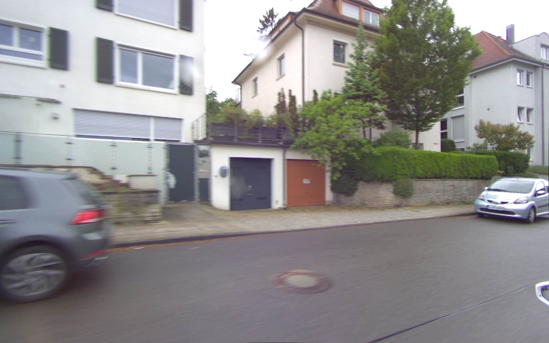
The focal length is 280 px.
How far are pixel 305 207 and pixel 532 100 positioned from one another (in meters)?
23.3

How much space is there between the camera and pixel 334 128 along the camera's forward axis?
13.5 m

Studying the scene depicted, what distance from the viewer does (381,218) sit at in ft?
29.1

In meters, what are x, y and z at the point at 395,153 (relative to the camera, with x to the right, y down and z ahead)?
(5.02, -0.80, 11.93)

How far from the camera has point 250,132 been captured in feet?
39.6

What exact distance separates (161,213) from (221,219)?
1.83 m

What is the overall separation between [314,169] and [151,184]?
8035mm

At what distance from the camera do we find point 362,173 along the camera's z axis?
1283cm

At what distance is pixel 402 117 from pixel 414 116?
0.55 meters

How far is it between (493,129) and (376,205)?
11.9 meters

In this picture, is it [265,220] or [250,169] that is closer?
[265,220]

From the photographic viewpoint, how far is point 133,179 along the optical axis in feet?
25.8

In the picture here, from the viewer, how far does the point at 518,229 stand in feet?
25.7

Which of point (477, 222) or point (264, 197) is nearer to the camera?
point (477, 222)

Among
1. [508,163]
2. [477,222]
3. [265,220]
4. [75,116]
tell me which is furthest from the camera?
[508,163]

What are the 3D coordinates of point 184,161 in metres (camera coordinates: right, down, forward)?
(-3.46, -0.43, 10.64)

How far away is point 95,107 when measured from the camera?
37.9ft

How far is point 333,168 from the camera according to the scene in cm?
1401

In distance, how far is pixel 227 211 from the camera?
955 cm

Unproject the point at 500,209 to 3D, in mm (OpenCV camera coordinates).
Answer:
(7734, 1207, 9707)

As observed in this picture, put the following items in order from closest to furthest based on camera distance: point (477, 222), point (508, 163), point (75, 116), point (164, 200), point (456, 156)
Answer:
1. point (477, 222)
2. point (164, 200)
3. point (75, 116)
4. point (456, 156)
5. point (508, 163)

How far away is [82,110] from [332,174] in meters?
10.5

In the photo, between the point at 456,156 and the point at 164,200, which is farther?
the point at 456,156
